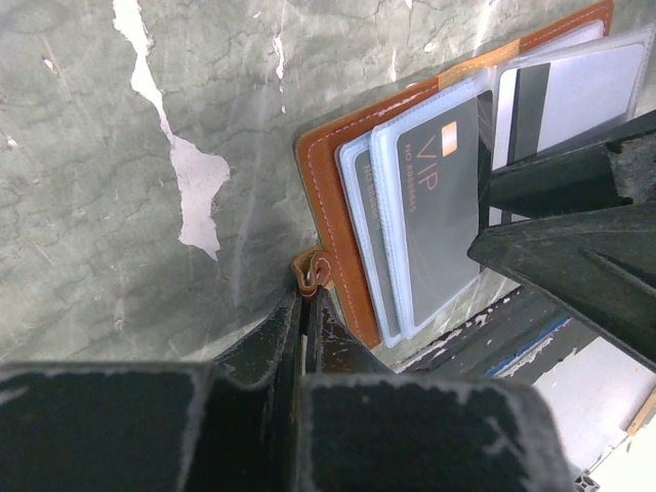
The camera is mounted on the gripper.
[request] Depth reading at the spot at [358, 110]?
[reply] 0.130 metres
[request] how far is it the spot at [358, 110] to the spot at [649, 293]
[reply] 0.108 metres
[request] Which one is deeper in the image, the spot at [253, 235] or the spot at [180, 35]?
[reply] the spot at [253, 235]
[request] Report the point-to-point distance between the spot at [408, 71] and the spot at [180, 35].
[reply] 0.076 metres
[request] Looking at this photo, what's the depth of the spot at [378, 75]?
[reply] 0.132 metres
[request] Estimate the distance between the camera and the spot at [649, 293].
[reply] 0.124 metres
